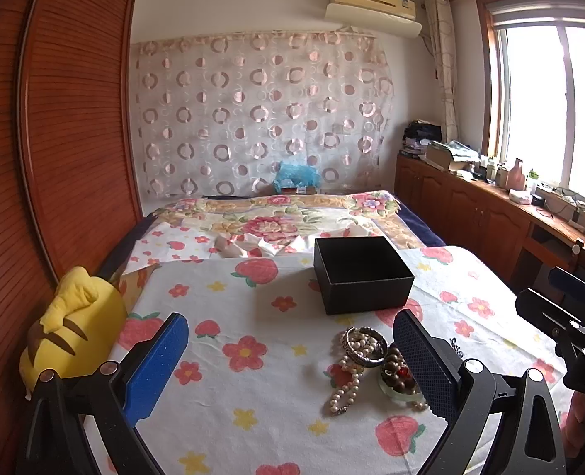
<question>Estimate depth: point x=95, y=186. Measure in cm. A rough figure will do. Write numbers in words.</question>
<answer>Eighty-one centimetres.</answer>
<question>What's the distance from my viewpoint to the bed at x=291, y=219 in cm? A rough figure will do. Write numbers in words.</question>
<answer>One hundred thirty-three centimetres.</answer>
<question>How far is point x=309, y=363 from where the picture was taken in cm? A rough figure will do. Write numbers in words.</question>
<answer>Twenty-eight centimetres.</answer>
